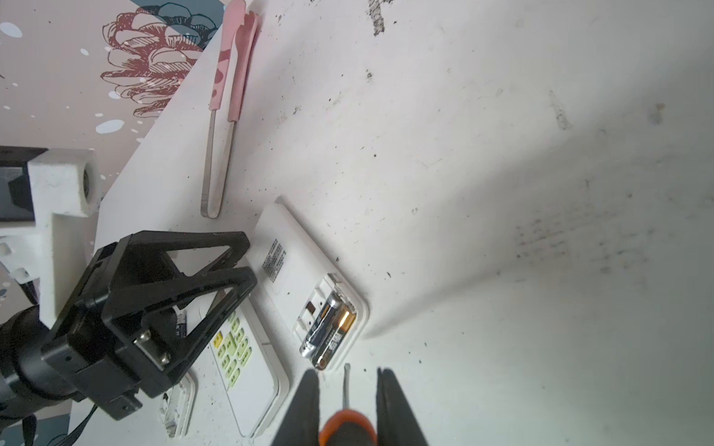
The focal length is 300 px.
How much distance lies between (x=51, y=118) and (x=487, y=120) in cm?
78.1

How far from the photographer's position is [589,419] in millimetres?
123

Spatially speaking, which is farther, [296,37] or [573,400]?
[296,37]

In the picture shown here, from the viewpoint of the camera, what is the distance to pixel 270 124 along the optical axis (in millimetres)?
303

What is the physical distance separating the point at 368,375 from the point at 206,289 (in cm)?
11.3

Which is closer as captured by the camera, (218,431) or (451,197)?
(451,197)

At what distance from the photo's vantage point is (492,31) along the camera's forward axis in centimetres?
16.9

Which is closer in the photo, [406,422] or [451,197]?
[406,422]

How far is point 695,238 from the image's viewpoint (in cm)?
11.2

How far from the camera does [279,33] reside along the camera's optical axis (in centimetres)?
32.0

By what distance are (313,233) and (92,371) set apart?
5.85 inches

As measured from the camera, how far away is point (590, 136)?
0.441 feet

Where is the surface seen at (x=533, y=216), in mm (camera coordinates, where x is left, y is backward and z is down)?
(-82, -144, -3)

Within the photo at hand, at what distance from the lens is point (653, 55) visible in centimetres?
12.5

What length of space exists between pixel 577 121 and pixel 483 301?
3.48 inches

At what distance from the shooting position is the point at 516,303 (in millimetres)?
143

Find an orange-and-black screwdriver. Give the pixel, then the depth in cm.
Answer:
(347, 423), 7.4 cm

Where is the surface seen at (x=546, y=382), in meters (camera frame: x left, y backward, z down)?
(-0.079, -0.133, 0.062)
